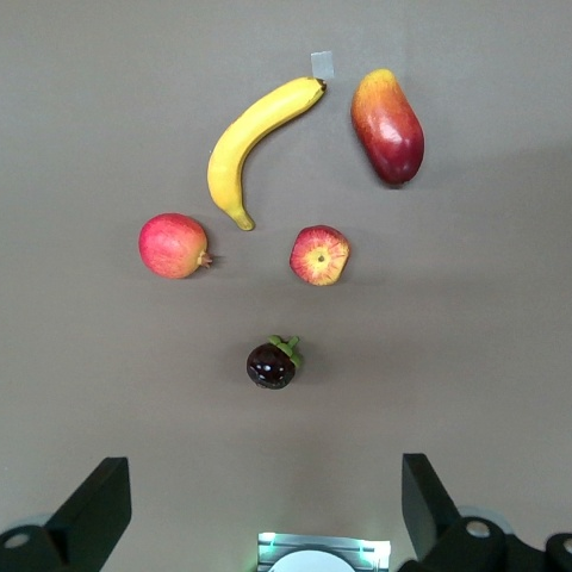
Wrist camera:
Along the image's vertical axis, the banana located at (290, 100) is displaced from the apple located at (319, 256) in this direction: up.
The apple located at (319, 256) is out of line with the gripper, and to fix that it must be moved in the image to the left.
